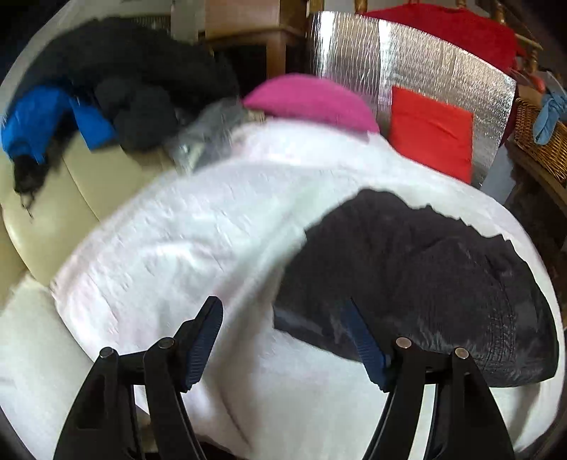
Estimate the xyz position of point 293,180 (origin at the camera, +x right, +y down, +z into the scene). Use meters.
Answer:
(0.026, -0.138, 0.467)

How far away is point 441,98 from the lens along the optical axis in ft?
1.973

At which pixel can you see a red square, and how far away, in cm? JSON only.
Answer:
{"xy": [432, 134], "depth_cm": 62.2}

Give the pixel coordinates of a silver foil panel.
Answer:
(408, 64)

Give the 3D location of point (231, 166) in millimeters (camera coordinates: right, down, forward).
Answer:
(-136, -205, 546)

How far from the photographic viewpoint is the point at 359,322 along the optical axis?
90 millimetres

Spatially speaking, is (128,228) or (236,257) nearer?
(236,257)

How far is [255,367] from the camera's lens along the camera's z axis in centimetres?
20.3

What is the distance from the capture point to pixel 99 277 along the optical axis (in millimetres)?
284

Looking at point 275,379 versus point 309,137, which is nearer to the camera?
point 275,379

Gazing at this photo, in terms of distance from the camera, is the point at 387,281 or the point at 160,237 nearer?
the point at 387,281

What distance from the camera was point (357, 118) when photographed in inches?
19.31

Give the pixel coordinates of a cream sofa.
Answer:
(64, 212)

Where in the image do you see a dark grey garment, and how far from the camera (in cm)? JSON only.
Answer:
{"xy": [418, 283], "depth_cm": 20.8}

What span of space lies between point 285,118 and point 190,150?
0.301m

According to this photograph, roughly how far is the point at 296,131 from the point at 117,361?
0.643m

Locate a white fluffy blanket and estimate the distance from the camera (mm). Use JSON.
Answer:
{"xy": [184, 241], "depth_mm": 334}

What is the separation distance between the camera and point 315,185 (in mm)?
444

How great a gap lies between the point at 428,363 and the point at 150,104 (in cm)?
58.9

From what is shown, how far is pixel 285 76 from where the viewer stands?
1.784 ft

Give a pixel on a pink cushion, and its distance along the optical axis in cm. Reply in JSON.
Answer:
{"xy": [312, 101], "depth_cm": 50.0}

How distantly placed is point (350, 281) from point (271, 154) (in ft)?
1.622

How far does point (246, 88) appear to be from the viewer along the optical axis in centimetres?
73.2
